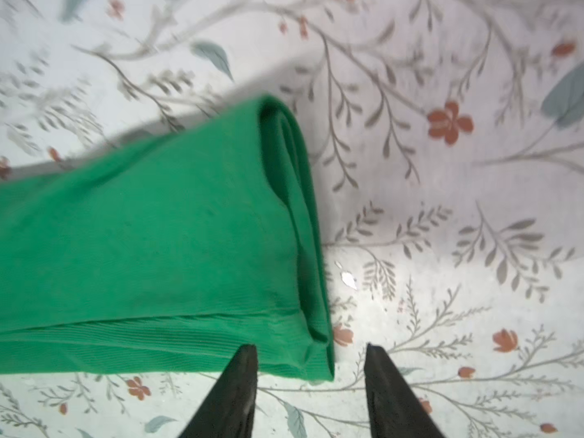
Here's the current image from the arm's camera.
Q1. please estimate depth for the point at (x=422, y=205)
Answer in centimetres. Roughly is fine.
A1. 13 cm

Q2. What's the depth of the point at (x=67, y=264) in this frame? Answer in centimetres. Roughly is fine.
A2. 19 cm

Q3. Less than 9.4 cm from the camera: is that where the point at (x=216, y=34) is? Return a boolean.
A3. false

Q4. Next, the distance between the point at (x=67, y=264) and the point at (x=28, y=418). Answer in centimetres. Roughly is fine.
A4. 15 cm

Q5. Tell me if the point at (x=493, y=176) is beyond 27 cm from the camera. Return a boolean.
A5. false

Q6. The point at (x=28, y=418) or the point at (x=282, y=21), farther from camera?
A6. the point at (x=28, y=418)

